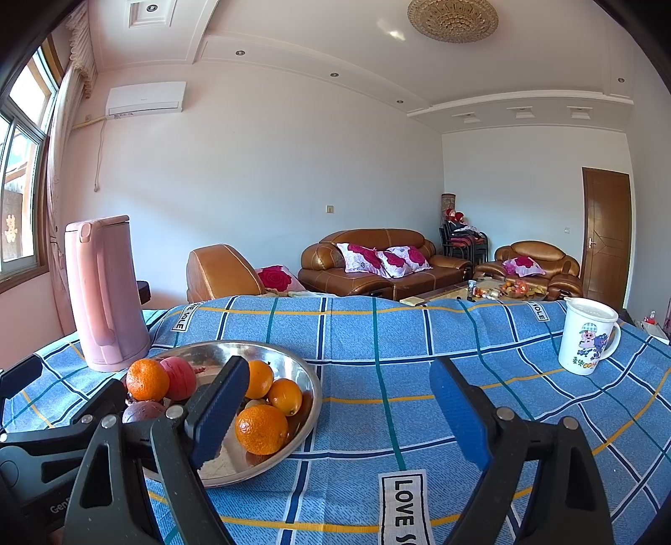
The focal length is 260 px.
Of the bowl at (302, 369) and the surface at (185, 286), the one in front from the camera's view is the bowl at (302, 369).
Measured in 3D, the distance from the bowl at (302, 369) to the surface at (351, 166) is 320 cm.
As the crow flies, the surface at (430, 237) to the surface at (412, 279) is 191 cm.
